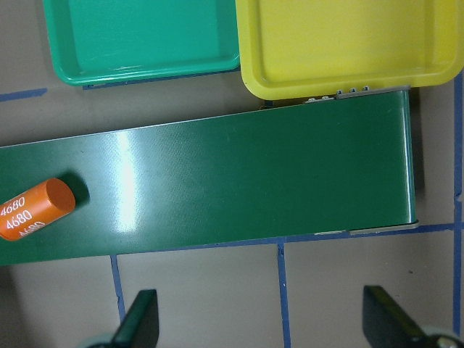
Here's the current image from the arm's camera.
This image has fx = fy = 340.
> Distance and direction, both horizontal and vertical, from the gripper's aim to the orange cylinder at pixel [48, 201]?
I'd say 227mm to the left and 1mm up.
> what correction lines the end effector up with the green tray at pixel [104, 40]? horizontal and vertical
Just 184mm to the left and 202mm up.
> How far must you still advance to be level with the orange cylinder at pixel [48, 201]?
Close to 231mm.
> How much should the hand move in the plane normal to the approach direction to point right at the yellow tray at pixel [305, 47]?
Adjust 79mm to the right and 188mm up.
